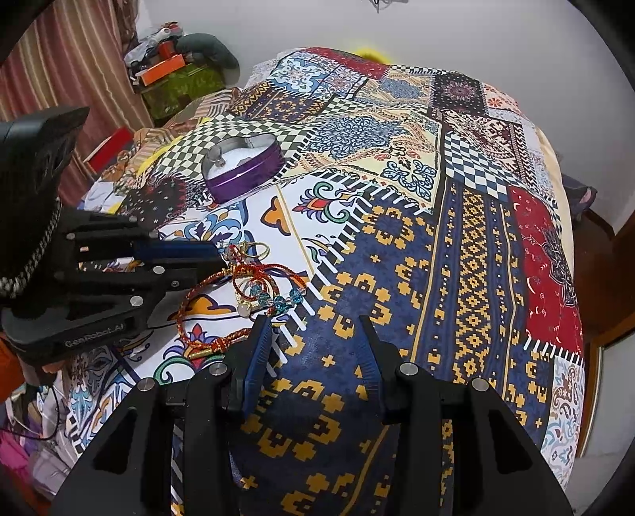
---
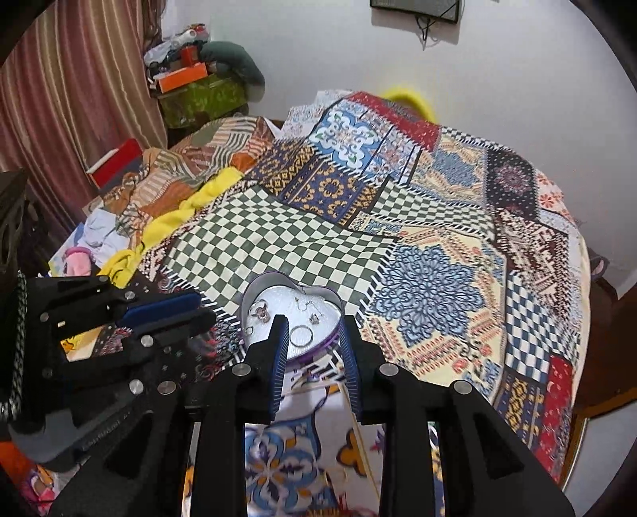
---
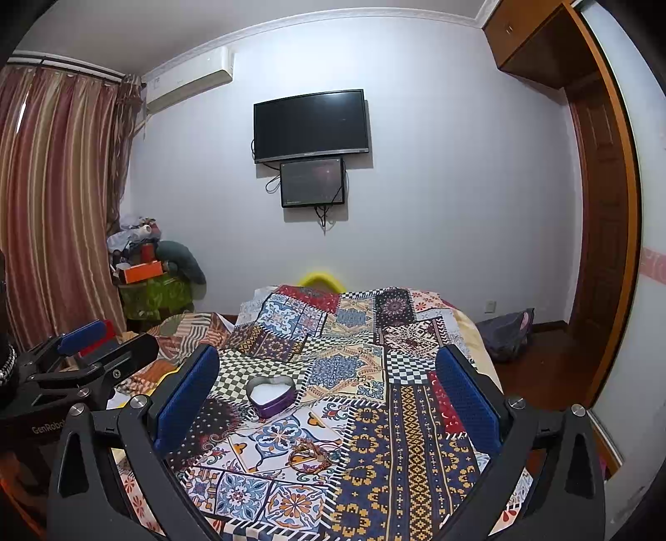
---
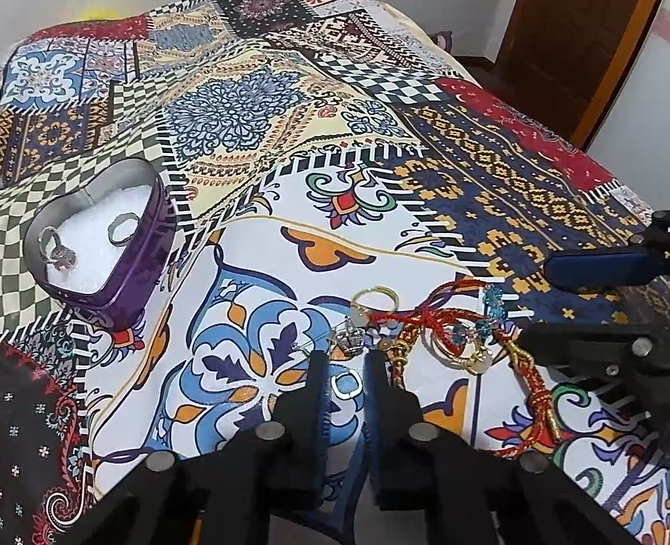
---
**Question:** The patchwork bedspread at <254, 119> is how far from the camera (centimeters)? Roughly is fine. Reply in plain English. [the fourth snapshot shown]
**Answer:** The distance between the lens and the patchwork bedspread at <254, 119> is 26 cm.

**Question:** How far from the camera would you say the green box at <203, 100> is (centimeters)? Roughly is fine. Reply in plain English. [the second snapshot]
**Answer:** The z-distance from the camera to the green box at <203, 100> is 109 cm.

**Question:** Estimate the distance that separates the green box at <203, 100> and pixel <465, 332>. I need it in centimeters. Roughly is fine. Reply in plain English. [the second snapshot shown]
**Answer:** The distance separating the green box at <203, 100> and pixel <465, 332> is roughly 155 cm.

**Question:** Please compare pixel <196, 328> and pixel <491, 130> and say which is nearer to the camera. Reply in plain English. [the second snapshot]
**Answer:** Comparing pixel <196, 328> with pixel <491, 130>, the nearer to the camera is pixel <196, 328>.

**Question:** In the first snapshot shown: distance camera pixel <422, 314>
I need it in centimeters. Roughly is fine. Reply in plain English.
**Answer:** The camera is separated from pixel <422, 314> by 13 cm.

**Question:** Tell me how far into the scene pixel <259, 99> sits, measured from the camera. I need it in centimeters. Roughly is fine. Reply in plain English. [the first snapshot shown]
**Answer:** Along the camera's viewing axis, pixel <259, 99> is 42 cm out.

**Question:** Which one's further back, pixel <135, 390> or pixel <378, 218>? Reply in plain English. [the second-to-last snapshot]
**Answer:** Comparing how far pixel <135, 390> and pixel <378, 218> are from the camera, the farther is pixel <378, 218>.

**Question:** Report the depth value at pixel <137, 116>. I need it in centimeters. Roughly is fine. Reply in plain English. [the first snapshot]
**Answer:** The camera sees pixel <137, 116> at a depth of 120 cm.

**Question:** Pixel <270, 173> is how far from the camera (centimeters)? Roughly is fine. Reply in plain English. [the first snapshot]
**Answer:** The depth at pixel <270, 173> is 27 cm.

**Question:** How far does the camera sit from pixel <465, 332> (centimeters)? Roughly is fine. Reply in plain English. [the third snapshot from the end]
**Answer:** In camera coordinates, pixel <465, 332> has a depth of 20 cm.

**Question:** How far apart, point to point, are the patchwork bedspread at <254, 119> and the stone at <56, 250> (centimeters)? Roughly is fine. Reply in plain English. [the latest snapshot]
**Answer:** As the crow flies, the patchwork bedspread at <254, 119> to the stone at <56, 250> is 17 cm.

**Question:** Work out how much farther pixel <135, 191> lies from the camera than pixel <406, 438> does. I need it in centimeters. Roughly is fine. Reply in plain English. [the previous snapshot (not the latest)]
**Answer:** Pixel <135, 191> is farther from the camera than pixel <406, 438> by 145 cm.

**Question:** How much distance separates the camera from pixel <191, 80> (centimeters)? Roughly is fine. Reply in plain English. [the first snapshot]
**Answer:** From the look of it, pixel <191, 80> is 110 cm from the camera.

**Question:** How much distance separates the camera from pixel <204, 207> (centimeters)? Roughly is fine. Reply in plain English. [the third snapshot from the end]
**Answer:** From the look of it, pixel <204, 207> is 40 cm from the camera.

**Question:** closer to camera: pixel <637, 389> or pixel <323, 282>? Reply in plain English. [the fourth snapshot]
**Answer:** Between pixel <323, 282> and pixel <637, 389>, the nearer to the camera turns out to be pixel <637, 389>.

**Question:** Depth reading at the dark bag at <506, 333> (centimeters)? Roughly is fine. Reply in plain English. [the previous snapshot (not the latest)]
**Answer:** The dark bag at <506, 333> is at a depth of 128 cm.

